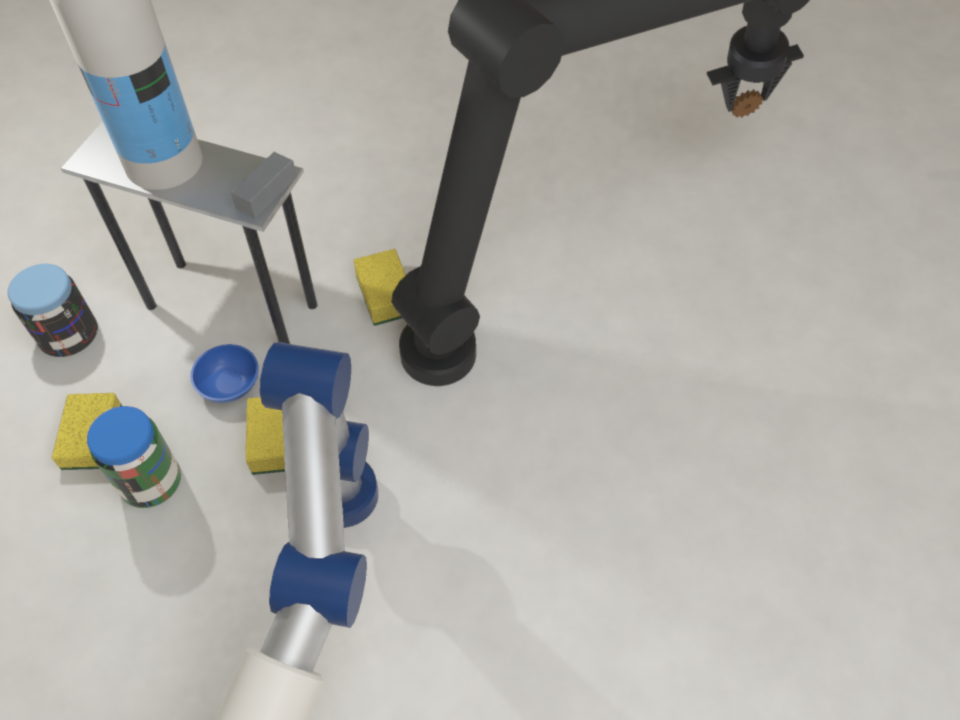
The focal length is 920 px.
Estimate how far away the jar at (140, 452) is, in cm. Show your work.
Real size ≈ 7.2 cm
Endpoints: (104, 474), (163, 439)
Apparent size = sqrt((163 - 104)^2 + (474 - 439)^2) = 69 px
Distance from the camera = focal length * real size / apparent size = 920 * 7.2 / 69 = 96.0 cm
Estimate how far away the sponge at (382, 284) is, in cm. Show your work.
Real size ≈ 9.9 cm
Endpoints: (374, 254), (393, 320)
Apparent size = sqrt((393 - 374)^2 + (320 - 254)^2) = 69 px
Distance from the camera = focal length * real size / apparent size = 920 * 9.9 / 69 = 132.0 cm
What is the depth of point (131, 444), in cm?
100.8
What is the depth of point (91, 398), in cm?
114.7
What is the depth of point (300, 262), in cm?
118.2
